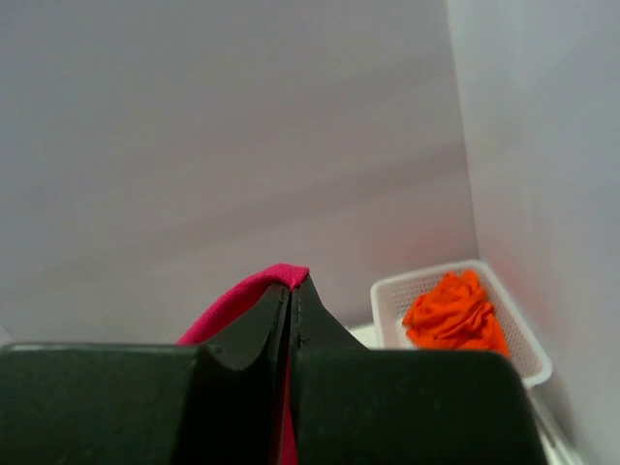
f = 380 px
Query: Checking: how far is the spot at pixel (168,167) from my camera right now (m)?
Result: 0.775 m
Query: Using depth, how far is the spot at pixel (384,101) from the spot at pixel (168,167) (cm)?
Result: 45.0 cm
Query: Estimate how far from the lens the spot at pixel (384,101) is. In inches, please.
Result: 28.2 in
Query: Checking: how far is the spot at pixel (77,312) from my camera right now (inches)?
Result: 37.5 in
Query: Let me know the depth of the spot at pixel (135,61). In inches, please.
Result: 26.7 in
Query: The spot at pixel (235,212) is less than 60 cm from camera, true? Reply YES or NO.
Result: NO
